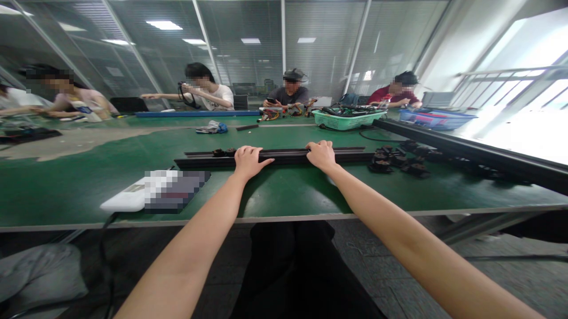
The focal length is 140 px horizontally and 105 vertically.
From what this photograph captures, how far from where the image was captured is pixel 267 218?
0.873 ft

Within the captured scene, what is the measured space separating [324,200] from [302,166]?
0.16 metres

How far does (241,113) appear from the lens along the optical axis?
1235mm

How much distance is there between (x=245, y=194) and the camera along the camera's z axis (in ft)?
1.08

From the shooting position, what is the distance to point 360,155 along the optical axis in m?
0.45

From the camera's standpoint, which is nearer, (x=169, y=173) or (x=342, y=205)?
(x=342, y=205)

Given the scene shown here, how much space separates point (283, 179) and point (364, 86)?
22.123ft

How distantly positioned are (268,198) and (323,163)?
6.79 inches

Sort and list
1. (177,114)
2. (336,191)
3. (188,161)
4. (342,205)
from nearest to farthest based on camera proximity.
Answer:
(342,205) → (336,191) → (188,161) → (177,114)

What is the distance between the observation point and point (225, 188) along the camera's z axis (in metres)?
0.28

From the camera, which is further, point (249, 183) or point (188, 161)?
point (188, 161)

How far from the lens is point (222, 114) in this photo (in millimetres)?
1240

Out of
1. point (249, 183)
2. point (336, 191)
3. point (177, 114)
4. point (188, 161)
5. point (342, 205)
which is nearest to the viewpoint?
point (342, 205)

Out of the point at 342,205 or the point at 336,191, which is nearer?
the point at 342,205

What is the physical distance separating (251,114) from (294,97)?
2.448ft

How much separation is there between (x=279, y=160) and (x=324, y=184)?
16.8 cm

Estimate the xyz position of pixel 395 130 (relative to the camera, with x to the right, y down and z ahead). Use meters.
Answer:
(0.517, -0.211, 0.654)

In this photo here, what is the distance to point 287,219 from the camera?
0.876ft

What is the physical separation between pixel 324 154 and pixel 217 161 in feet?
1.04

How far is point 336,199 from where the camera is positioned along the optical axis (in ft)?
1.01

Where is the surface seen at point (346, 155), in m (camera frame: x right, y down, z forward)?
(0.197, -0.036, 0.456)

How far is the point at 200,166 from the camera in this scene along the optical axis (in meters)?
0.42

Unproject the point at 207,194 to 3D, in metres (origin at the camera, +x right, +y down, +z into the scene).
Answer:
(-0.190, 0.098, 0.333)
